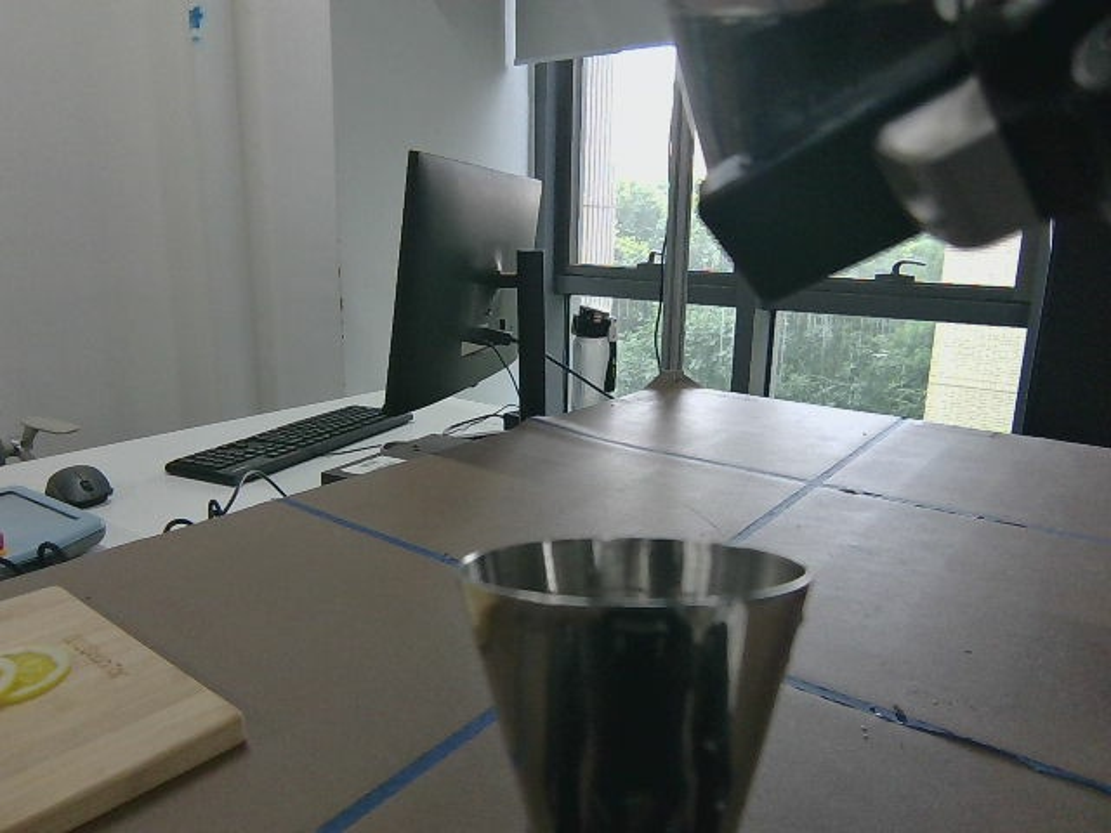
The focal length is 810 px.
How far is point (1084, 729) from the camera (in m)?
0.456
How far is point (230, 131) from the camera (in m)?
2.399
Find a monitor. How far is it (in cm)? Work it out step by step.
Location: (469, 217)
Edge pixels: (452, 395), (475, 165)
Size in the image = √((475 − 452)² + (395 − 165)²) = 231 px
Real size ≈ 31.4 cm
Distance = focal length × real size / size in the image = 810 × 31.4 / 231 = 110.1 cm
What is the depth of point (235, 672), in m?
0.495
